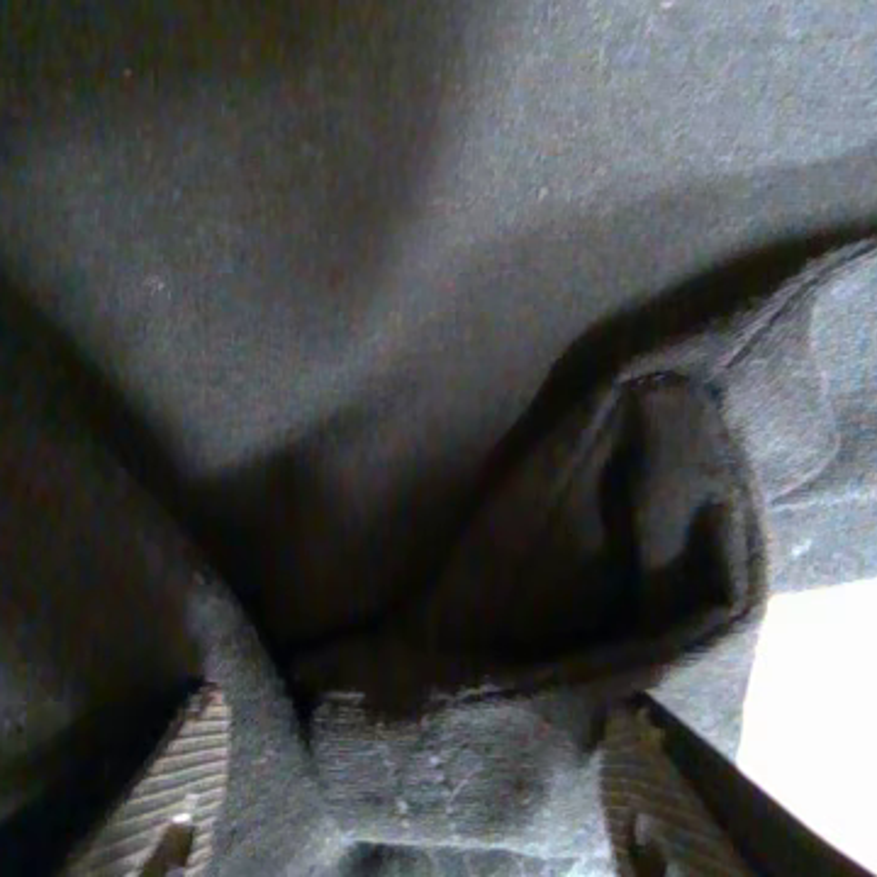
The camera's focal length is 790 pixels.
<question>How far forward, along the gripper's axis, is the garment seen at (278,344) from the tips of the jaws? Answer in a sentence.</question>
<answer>In the gripper's forward direction, the gap from the tips to the garment measures 2.7 centimeters.</answer>
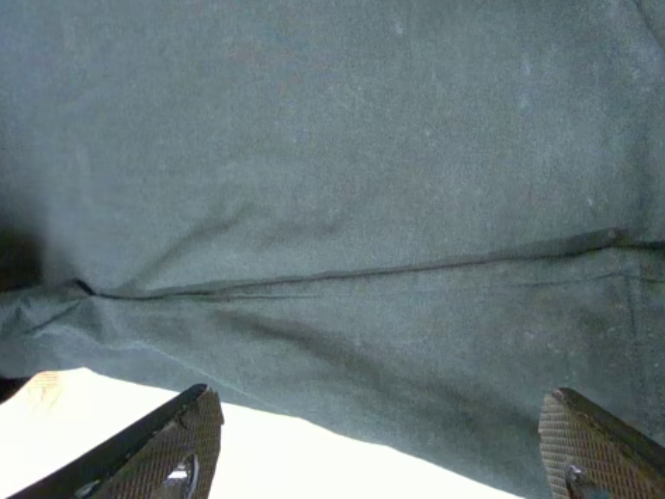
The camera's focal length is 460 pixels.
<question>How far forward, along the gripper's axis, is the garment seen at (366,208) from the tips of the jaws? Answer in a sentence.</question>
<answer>In the gripper's forward direction, the gap from the tips to the garment measures 14.8 centimeters.</answer>
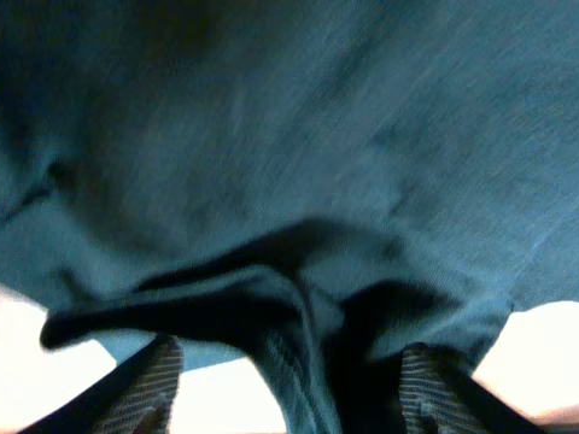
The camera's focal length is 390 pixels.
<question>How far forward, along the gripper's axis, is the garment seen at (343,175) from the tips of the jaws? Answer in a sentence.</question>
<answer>In the gripper's forward direction, the gap from the tips to the garment seen at (343,175) measures 2.6 centimeters.</answer>
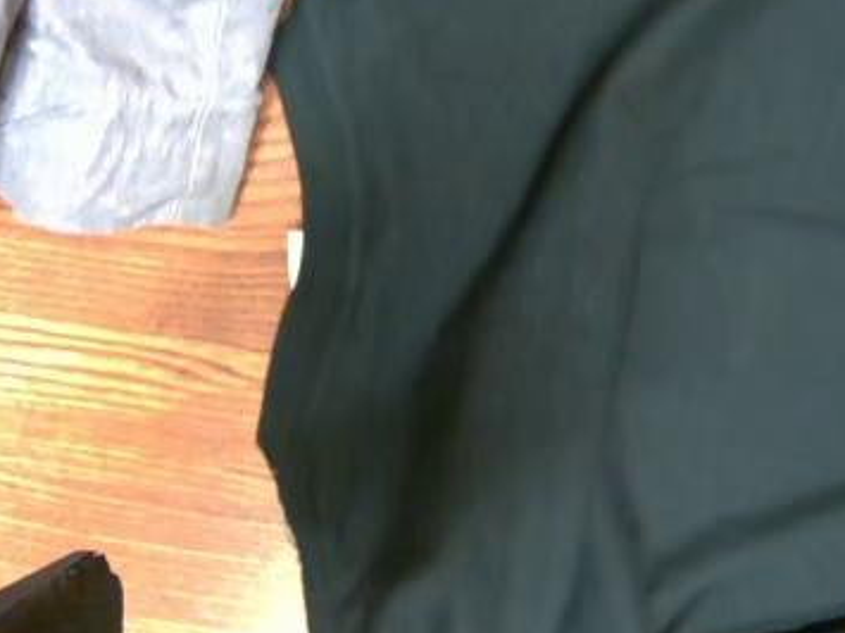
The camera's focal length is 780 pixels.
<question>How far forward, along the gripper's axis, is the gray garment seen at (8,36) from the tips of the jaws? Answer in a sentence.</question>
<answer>In the gripper's forward direction, the gap from the tips to the gray garment measures 18.1 centimeters.</answer>
